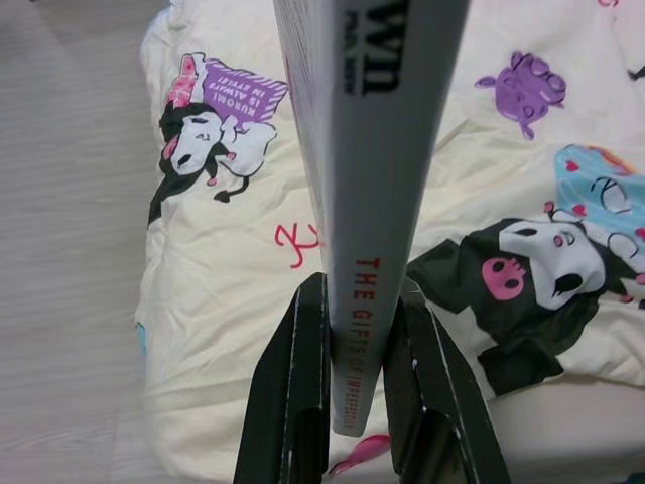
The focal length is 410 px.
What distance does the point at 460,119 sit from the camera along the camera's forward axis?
17.98 inches

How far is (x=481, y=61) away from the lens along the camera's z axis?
0.495 metres

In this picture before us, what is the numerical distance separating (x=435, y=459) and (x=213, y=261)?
1.192ft

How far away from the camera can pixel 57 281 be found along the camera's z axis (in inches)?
36.31

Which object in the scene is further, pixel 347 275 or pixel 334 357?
pixel 334 357

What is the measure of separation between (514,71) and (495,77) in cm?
2.7

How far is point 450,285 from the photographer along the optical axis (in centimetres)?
35.4

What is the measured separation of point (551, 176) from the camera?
377mm

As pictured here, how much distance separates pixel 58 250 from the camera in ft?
3.161

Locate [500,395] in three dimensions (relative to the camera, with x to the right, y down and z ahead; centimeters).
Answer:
(15.0, 13.3, 35.4)

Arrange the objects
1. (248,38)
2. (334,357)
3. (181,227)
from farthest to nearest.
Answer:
(248,38) > (181,227) > (334,357)

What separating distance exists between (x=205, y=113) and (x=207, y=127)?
0.089 feet

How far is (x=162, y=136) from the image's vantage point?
1.815ft

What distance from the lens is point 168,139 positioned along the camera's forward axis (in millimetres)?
523

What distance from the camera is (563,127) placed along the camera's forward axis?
45.6 cm

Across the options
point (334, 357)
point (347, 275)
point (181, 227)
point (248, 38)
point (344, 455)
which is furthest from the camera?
point (248, 38)

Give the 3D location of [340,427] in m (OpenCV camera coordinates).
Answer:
(0.005, 0.058, 0.129)

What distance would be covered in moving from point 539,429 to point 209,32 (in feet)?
1.953

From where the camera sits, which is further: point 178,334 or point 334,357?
point 178,334

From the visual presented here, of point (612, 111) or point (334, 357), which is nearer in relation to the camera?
point (334, 357)

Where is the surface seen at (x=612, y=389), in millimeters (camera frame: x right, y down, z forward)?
(245, 127, 352)

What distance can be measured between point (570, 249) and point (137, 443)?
0.772m

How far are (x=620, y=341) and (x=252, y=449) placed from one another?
0.405 m
